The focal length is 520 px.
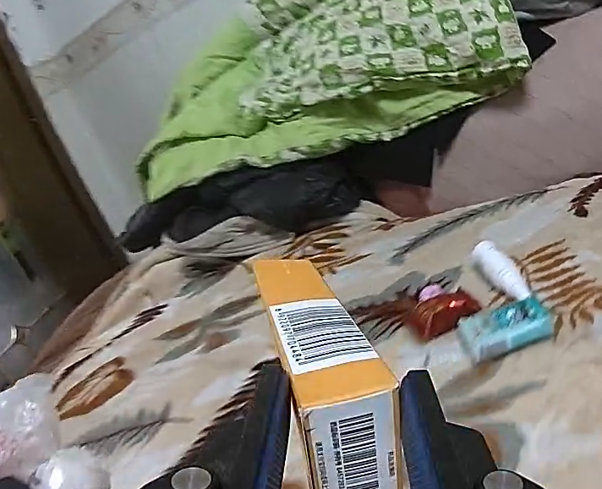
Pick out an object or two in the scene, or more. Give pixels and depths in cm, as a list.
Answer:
- teal packet [506,328]: 41.3 cm
- orange carton [342,392]: 11.5 cm
- red wrapper [439,311]: 47.8 cm
- plastic bag [8,421]: 16.4 cm
- white tube [502,269]: 49.2 cm

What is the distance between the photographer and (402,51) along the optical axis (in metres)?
0.68

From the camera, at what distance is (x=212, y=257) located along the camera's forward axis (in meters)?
0.85

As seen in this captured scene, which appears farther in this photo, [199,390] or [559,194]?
[559,194]

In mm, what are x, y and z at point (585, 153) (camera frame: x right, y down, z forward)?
(388, -126, 630)

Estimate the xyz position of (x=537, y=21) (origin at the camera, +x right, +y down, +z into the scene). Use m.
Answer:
(0.348, -0.336, 0.669)

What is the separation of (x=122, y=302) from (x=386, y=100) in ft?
1.83

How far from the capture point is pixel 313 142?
0.77m

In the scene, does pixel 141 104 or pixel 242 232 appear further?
pixel 141 104

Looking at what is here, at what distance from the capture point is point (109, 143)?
54.84 inches

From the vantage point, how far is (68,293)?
1301 millimetres

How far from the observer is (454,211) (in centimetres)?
71.9

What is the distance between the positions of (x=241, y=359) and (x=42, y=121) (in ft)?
3.46

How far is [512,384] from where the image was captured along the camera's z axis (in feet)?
1.26

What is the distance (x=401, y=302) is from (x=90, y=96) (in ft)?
3.77

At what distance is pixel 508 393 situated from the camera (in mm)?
379

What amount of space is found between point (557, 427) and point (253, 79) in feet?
2.52
